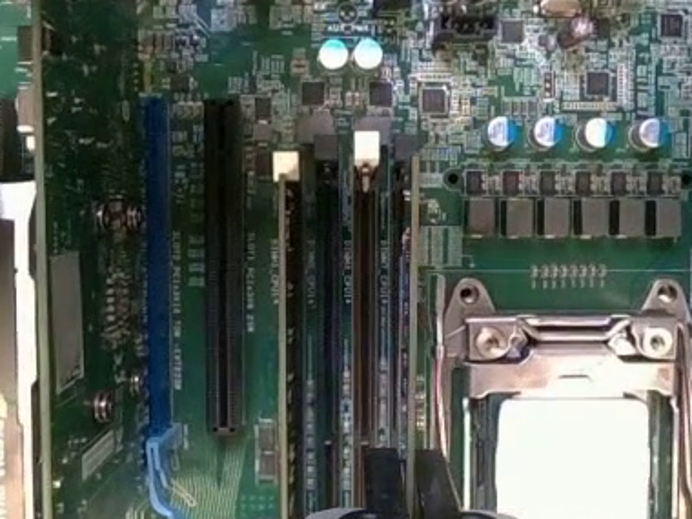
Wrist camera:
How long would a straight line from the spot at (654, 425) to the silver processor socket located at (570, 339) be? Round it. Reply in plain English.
The straight-line distance between the spot at (654, 425) and the silver processor socket located at (570, 339) is 0.03 m.
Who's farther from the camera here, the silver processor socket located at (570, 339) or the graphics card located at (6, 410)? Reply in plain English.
Of the silver processor socket located at (570, 339) and the graphics card located at (6, 410), the one with the larger depth is the silver processor socket.
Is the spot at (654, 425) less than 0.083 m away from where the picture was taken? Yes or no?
No
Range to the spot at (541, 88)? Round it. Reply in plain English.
In this image, the depth of the spot at (541, 88) is roughly 0.20 m.
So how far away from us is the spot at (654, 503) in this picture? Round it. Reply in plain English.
The scene depth at the spot at (654, 503) is 0.20 m.
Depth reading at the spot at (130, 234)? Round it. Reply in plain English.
The scene depth at the spot at (130, 234) is 0.17 m.
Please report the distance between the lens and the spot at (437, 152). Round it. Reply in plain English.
The spot at (437, 152) is at a depth of 0.20 m.
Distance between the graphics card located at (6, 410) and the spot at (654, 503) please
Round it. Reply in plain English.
The graphics card located at (6, 410) and the spot at (654, 503) are 0.17 m apart.
